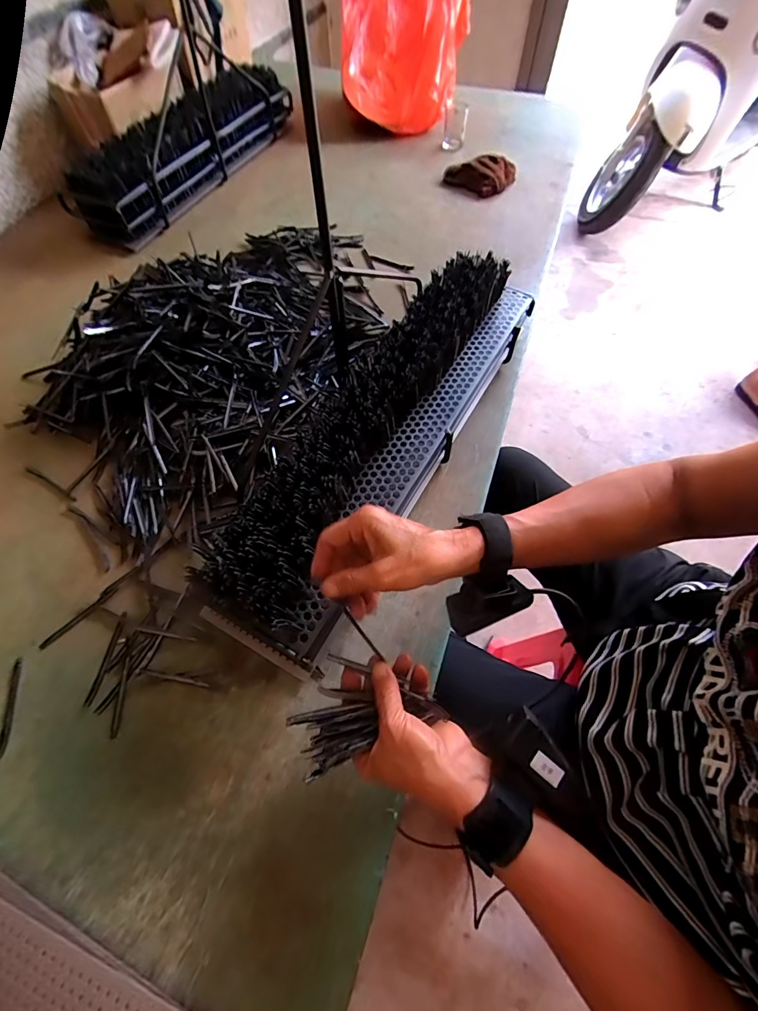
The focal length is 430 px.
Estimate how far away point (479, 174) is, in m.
0.88
